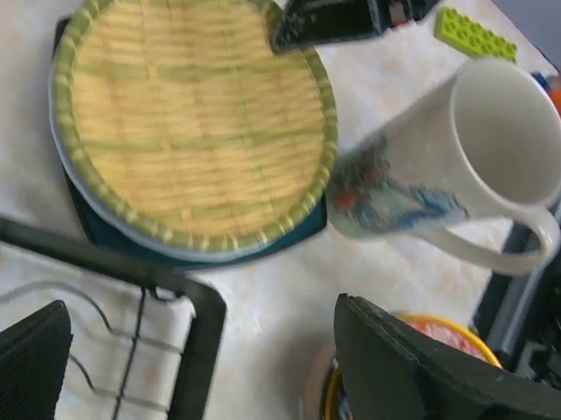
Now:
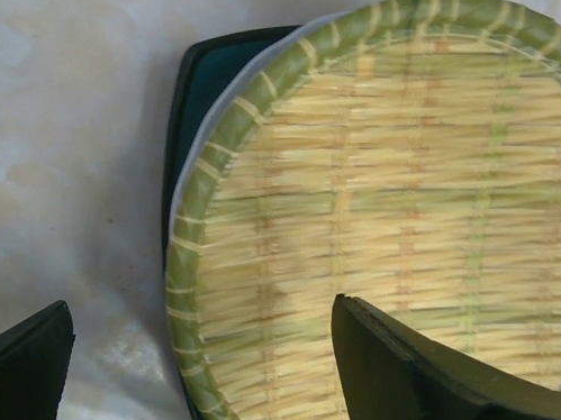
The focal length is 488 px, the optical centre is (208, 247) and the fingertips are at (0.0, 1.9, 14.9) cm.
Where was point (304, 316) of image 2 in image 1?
[143, 135]
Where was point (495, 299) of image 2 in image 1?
[260, 126]
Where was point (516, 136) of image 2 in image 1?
[238, 35]
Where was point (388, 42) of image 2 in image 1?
out of view
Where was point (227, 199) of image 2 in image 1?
[85, 64]
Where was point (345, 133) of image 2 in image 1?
[144, 34]
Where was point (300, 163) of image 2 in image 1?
[123, 49]
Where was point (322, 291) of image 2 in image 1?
[152, 122]
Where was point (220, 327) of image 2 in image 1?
[92, 134]
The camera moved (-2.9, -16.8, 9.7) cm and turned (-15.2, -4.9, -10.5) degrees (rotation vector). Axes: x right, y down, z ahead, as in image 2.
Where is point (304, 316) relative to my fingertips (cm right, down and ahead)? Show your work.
Match in image 1: (143, 135)
Lens distortion: small
With the camera's turn undone = (143, 135) rotated by (15.2, 4.9, 10.5) degrees = (217, -19)
Parallax in y = -19 - 316 = -335 px
Pixels from centre = -19 - 247 = -266 px
Depth = (focal length · move down - pixels from centre · move ahead) / parallax = (488 · (-16.8) - (-266) · 9.7) / (-335) = (-8198.4 - (-2580.2)) / (-335) = -5618.2 / (-335) = 16.8 cm
Right of the camera = (x - centre x) · depth / focal length = (304 - 208) · 16.8 / 488 = 3.3 cm
Down from the camera = (y - centre y) · depth / focal length = (316 - 247) · 16.8 / 488 = 2.4 cm
From the fingertips = (right, down, depth) - fingertips = (3.3, 2.4, 16.8) - (0.0, 1.9, 14.9) = (3.3, 0.5, 1.9) cm
Between the fingers? maybe
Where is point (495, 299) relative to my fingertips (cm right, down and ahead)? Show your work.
Match in image 1: (260, 126)
Lens distortion: small
With the camera's turn undone = (260, 126) rotated by (15.2, 4.9, 10.5) degrees = (348, -10)
Parallax in y = -10 - 299 = -309 px
Pixels from centre = -10 - 247 = -257 px
Depth = (focal length · move down - pixels from centre · move ahead) / parallax = (488 · (-16.8) - (-257) · 9.7) / (-309) = (-8198.4 - (-2492.9)) / (-309) = -5705.5 / (-309) = 18.5 cm
Right of the camera = (x - centre x) · depth / focal length = (495 - 208) · 18.5 / 488 = 10.9 cm
Down from the camera = (y - centre y) · depth / focal length = (299 - 247) · 18.5 / 488 = 2.0 cm
From the fingertips = (right, down, depth) - fingertips = (10.9, 2.0, 18.5) - (0.0, 1.9, 14.9) = (10.9, 0.1, 3.6) cm
Between the fingers? no
